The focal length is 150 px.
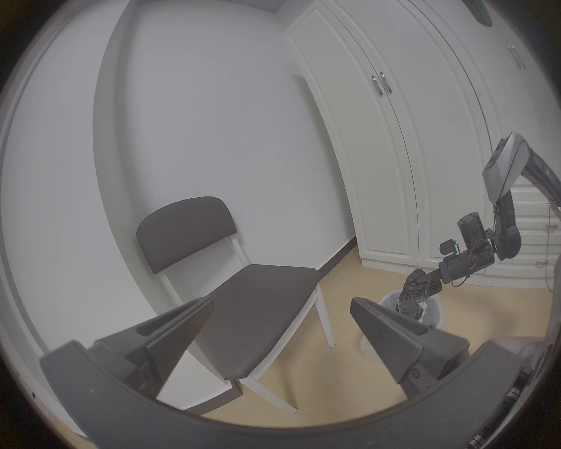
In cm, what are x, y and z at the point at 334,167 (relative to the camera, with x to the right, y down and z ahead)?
(45.1, -47.3, 116.2)

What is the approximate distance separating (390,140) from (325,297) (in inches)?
37.54

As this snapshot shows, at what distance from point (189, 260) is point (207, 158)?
472 millimetres

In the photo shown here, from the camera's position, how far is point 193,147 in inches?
23.52

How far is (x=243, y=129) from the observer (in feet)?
2.388

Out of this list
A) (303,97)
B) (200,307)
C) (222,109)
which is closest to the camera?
(200,307)

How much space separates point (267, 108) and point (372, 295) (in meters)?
1.295

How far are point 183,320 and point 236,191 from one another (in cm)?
71.5

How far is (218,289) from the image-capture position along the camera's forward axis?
0.535 meters

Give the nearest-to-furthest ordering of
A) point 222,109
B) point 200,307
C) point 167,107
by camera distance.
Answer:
1. point 200,307
2. point 167,107
3. point 222,109

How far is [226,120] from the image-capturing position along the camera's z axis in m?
0.671

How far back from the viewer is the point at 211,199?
605 mm

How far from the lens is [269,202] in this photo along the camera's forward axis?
83.0 centimetres

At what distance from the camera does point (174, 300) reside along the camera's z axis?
43.6 cm

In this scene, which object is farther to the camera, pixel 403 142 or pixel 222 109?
pixel 222 109

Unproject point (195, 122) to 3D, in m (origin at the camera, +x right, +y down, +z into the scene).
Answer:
(-0.413, -0.496, 0.588)

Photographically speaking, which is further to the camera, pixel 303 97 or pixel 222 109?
pixel 303 97

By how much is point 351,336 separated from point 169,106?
4.588ft

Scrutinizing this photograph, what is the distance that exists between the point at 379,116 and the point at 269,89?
2.402 feet

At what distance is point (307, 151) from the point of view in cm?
99.1

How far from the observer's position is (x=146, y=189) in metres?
0.495

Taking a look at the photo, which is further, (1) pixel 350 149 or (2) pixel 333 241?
(2) pixel 333 241

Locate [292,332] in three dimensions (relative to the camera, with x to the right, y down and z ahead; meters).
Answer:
(0.032, 0.287, 0.350)
